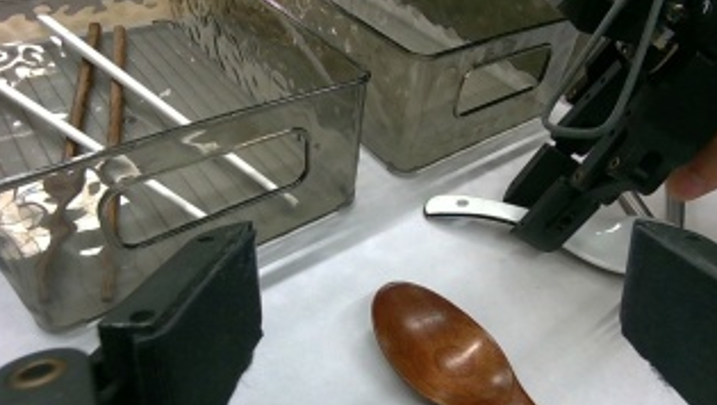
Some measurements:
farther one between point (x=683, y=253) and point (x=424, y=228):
point (x=424, y=228)
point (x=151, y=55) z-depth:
369 mm
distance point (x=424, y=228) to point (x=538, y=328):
77 mm
